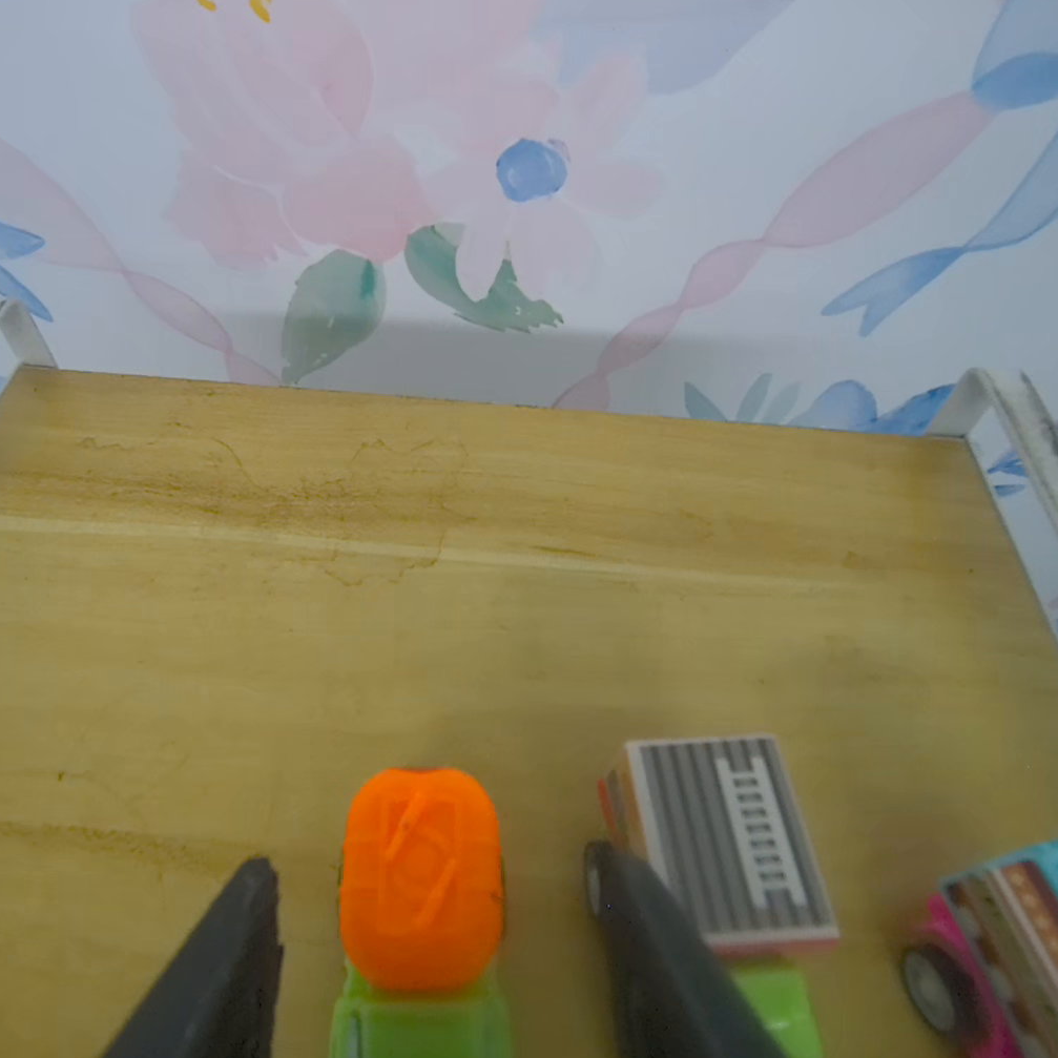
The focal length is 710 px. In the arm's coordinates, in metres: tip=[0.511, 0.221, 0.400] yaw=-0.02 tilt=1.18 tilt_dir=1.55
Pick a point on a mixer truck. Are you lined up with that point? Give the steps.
Mixer truck: at (422, 893)
Going straight down, the gripper lands at: (432, 919)
Gap right in the image ≈ -0.001 m
Gap up in the image ≈ 0.003 m
Image right, in the arm's axes = (cos(yaw), sin(yaw)) = (cos(-0.02), sin(-0.02)) = (1.000, -0.020)
Image up, in the arm's axes = (-sin(yaw), cos(yaw)) = (0.020, 1.000)
Move = gap right × image right + gap up × image up = -0.001 × (1.000, -0.020) + 0.003 × (0.020, 1.000) = (-0.001, 0.003) m
Target = tip + move = (0.511, 0.221) + (-0.001, 0.003) = (0.510, 0.224) m
Distance to move = √((-0.001)² + 0.003²) = 0.003 m
Lined up (within 0.02 m)? 0.003 < 0.02, so yes
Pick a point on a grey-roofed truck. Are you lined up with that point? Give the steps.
Grey-roofed truck: at (724, 846)
Going straight down, the gripper lands at: (432, 919)
Gap right in the image ≈ 0.045 m
Gap up in the image ≈ 0.008 m
Image right, in the arm's axes = (cos(yaw), sin(yaw)) = (cos(-0.02), sin(-0.02)) = (1.000, -0.020)
Image up, in the arm's axes = (-sin(yaw), cos(yaw)) = (0.020, 1.000)
Move = gap right × image right + gap up × image up = 0.045 × (1.000, -0.020) + 0.008 × (0.020, 1.000) = (0.045, 0.007) m
Target = tip + move = (0.511, 0.221) + (0.045, 0.007) = (0.556, 0.228) m
Distance to move = √(0.045² + 0.007²) = 0.046 m
Lined up (within 0.02 m)? 0.046 ≥ 0.02, so no
